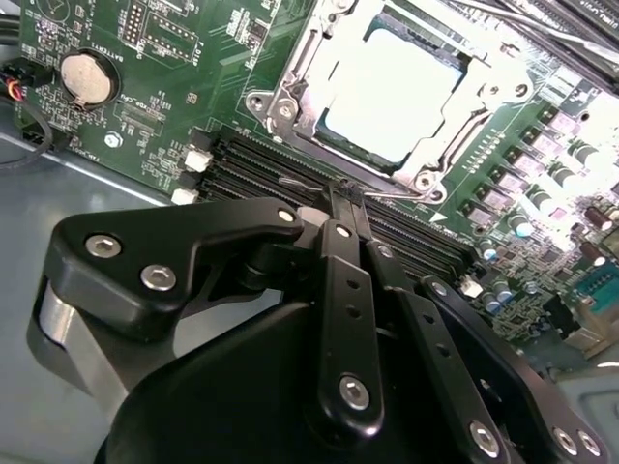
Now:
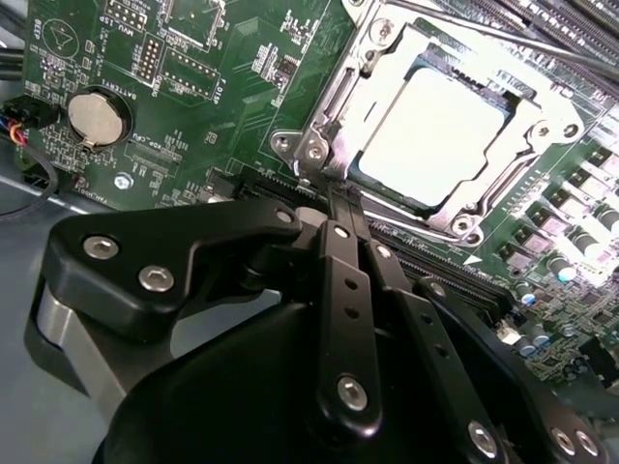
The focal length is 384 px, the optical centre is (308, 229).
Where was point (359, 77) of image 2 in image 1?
[322, 38]
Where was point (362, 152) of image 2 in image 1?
[328, 109]
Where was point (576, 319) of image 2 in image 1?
[539, 277]
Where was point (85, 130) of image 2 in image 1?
[77, 89]
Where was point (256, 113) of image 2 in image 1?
[232, 74]
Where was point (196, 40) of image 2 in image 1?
[175, 4]
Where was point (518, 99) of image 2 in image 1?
[470, 58]
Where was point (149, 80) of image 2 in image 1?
[134, 43]
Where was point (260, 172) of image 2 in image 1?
[238, 131]
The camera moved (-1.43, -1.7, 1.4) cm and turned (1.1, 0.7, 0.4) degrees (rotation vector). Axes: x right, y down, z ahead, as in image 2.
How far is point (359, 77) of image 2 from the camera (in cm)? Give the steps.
Match in image 1: (322, 38)
Lens distortion: small
Without the rotation = (322, 38) rotated by (-1.1, -0.7, -0.4) degrees = (316, 47)
Disparity in x = 316 − 359 = -43 px
Pixels from centre = 316 − 308 = 8 px
Depth = (focal length × move right − pixels from centre × move ahead) ÷ disparity = (384 × (-1.43) − 8 × 1.4) ÷ (-43) = (-549.12 − 11.2) ÷ (-43) = -560.32 ÷ (-43) = 13.0 cm
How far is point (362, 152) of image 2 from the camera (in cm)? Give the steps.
Match in image 1: (328, 109)
Lens distortion: small
Without the rotation = (328, 109) rotated by (-1.1, -0.7, -0.4) degrees = (322, 117)
Disparity in x = 322 − 362 = -40 px
Pixels from centre = 322 − 308 = 14 px
Depth = (focal length × move right − pixels from centre × move ahead) ÷ disparity = (384 × (-1.43) − 14 × 1.4) ÷ (-40) = (-549.12 − 19.6) ÷ (-40) = -568.72 ÷ (-40) = 14.2 cm
